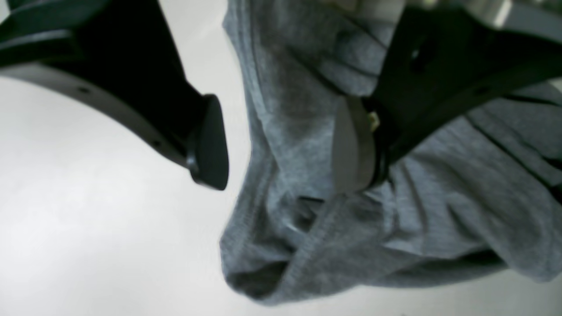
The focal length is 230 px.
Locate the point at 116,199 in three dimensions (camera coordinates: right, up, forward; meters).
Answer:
(-0.140, -0.035, 0.207)

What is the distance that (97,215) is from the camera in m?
0.207

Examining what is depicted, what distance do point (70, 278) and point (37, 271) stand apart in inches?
1.21

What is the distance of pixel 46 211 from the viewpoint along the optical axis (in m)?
0.203

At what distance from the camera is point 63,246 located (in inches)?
8.15

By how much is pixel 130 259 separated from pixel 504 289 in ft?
1.176

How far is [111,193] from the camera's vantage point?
206 millimetres

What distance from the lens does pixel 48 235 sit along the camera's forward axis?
0.673 ft

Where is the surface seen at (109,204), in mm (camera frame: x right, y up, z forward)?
(-147, -39, 206)

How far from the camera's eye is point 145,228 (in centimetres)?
20.9

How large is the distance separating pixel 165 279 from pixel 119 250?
48 mm

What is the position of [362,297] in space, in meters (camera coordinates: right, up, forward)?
(0.075, -0.128, 0.220)

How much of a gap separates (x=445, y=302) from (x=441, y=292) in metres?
0.012

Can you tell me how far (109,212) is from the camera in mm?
207

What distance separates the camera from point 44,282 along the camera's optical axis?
8.20 inches

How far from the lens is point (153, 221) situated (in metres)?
0.210
